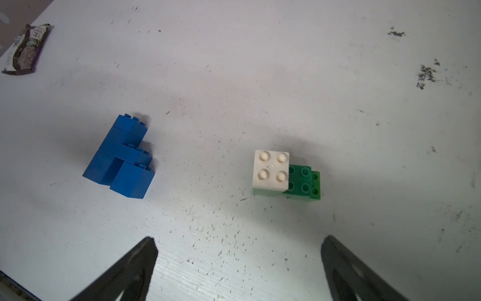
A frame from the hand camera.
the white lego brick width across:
3 centimeters
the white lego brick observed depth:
16 centimeters
